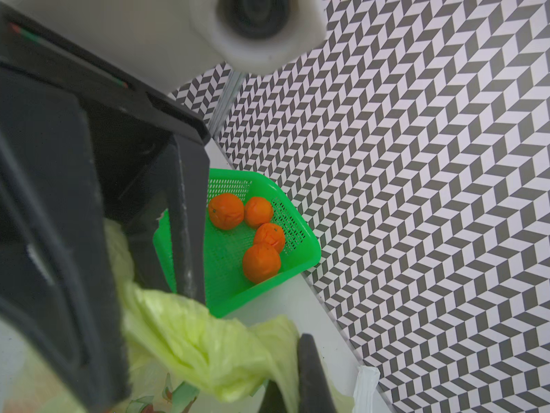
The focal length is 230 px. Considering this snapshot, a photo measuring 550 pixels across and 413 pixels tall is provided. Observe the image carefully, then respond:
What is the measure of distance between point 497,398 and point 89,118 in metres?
0.63

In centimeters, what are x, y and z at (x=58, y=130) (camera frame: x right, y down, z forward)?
(-5.8, -1.9, 6.4)

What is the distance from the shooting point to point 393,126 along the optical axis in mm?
466

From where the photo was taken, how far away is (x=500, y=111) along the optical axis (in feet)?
1.19

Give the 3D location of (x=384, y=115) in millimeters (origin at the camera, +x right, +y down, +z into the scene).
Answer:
(227, -175, 476)

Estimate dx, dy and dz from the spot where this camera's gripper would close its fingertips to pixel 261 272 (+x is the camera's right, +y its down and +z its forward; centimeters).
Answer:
(-2.9, 7.3, 37.1)

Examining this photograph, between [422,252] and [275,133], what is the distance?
1.481ft

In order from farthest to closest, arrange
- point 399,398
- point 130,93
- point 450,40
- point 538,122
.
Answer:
point 399,398 → point 450,40 → point 538,122 → point 130,93

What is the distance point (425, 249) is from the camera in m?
0.43

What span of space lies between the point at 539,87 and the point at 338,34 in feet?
1.23

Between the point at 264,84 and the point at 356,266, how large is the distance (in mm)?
528

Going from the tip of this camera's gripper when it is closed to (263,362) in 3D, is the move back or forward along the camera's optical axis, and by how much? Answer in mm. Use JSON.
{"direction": "back", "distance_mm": 22}

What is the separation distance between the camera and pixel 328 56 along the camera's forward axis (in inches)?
21.74

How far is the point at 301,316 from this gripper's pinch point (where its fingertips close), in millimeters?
463

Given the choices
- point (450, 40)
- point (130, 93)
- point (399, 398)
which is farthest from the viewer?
point (399, 398)

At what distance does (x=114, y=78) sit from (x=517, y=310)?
562 millimetres

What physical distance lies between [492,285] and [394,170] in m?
0.25

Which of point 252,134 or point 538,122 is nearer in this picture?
point 538,122

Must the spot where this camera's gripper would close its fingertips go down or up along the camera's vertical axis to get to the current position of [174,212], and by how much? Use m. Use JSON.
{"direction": "up", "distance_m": 0.052}

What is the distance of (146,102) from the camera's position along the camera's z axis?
0.10m

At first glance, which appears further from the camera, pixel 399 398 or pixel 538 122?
pixel 399 398

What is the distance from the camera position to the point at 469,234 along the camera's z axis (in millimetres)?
387

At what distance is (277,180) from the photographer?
654mm

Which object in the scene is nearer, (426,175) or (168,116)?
(168,116)

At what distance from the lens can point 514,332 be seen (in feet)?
1.17

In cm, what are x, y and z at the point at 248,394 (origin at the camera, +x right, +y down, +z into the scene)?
(-0.8, 5.6, 7.2)

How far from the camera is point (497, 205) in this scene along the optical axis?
364 mm
